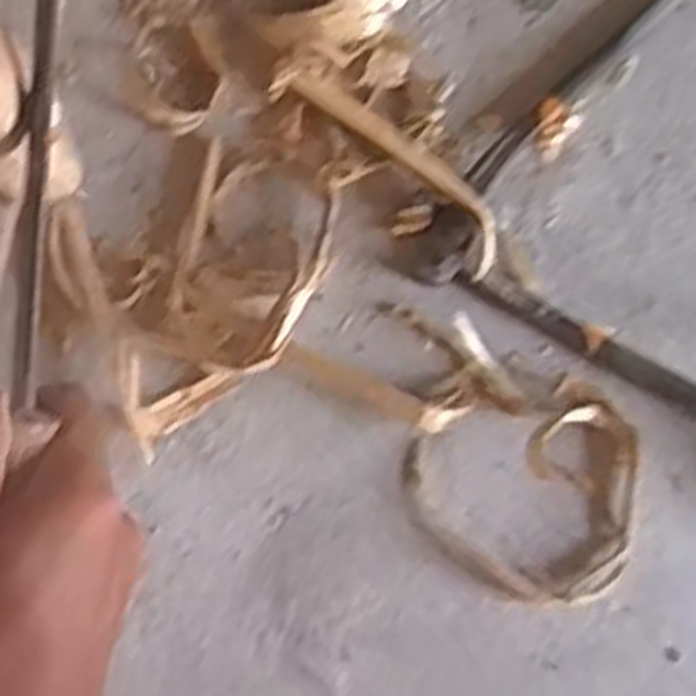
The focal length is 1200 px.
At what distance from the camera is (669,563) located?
58.1 centimetres

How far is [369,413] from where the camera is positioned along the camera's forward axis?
0.575 meters

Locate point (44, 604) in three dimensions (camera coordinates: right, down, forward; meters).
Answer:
(-0.098, 0.082, 0.393)

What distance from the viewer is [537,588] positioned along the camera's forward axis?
56.5 centimetres

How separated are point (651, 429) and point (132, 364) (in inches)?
9.49

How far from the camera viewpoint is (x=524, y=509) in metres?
0.572

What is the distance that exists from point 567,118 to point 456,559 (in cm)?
21.7

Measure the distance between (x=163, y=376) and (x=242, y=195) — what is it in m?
0.099

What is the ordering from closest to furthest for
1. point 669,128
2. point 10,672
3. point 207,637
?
point 10,672 → point 207,637 → point 669,128

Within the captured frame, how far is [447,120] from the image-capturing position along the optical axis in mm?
601

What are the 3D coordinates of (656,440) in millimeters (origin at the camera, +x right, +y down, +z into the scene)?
(140, 40, 586)

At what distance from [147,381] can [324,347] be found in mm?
85

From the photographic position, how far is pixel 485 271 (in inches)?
22.67

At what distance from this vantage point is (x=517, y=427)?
1.891 ft

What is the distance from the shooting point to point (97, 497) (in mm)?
410

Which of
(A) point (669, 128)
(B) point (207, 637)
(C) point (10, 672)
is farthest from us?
(A) point (669, 128)

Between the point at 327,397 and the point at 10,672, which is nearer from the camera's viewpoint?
the point at 10,672

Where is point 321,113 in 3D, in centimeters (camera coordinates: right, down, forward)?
(-1.3, -11.5, 58.7)

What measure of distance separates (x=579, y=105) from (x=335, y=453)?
0.697ft

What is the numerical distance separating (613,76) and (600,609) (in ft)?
0.836

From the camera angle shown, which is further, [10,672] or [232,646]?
[232,646]

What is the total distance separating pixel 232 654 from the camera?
0.550m

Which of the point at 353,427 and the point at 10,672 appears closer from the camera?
the point at 10,672
